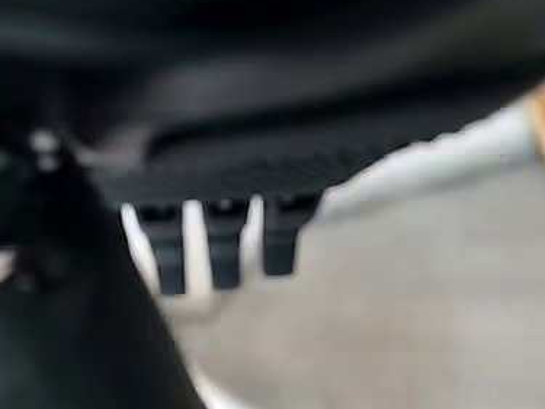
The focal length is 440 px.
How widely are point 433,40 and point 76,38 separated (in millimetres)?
41

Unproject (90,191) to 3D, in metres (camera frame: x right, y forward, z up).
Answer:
(-0.028, 0.065, 0.002)

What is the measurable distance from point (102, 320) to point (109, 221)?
0.050 feet

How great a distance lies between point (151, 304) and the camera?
0.07m

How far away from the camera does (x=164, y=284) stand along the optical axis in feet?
0.50

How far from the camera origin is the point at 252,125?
0.06 meters

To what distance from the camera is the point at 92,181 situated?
0.07 metres

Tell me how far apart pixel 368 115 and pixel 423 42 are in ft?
0.04

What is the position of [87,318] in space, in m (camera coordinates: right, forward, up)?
(-0.027, 0.060, -0.016)

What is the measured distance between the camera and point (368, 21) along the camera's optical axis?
0.05 metres

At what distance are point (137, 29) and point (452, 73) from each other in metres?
0.04

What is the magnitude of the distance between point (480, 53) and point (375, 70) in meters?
0.01

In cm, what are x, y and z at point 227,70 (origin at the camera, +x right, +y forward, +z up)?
(-0.6, 5.3, 1.6)

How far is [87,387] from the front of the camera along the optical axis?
5.9cm

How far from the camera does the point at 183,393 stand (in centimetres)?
7.3

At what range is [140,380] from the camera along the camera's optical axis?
0.07 m

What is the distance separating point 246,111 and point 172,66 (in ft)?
0.04

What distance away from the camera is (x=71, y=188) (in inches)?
2.41
